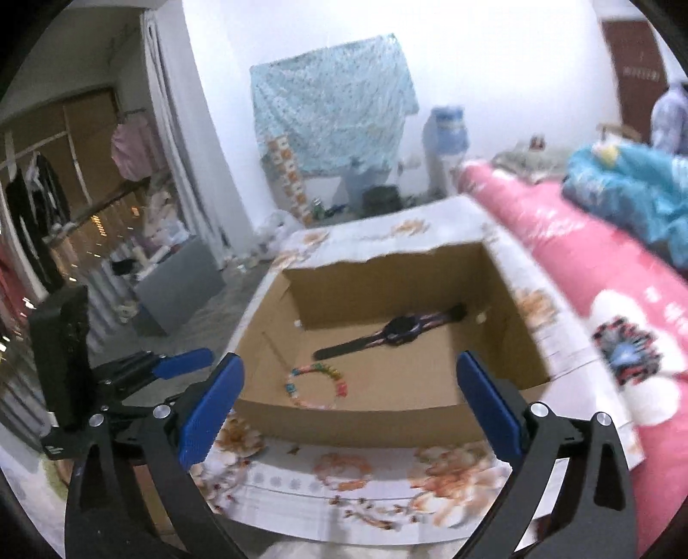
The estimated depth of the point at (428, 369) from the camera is 0.32m.
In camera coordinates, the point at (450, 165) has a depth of 1.77m.
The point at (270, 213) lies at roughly 2.11m from the camera.
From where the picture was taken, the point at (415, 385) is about 0.30m away.
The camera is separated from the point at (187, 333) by 1.34m.
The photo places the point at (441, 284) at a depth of 0.36m.
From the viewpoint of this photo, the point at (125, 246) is 1.77m away.
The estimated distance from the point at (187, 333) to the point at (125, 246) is 1.36m.
